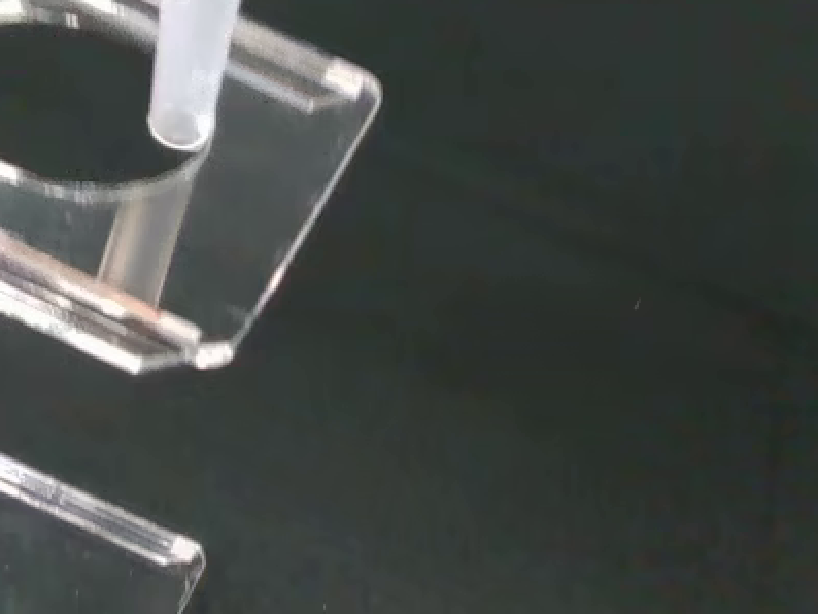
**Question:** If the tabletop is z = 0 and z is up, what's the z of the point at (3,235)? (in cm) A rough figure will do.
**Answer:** Around 19 centimeters.

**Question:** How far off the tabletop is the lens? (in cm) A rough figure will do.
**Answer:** Around 32 centimeters.

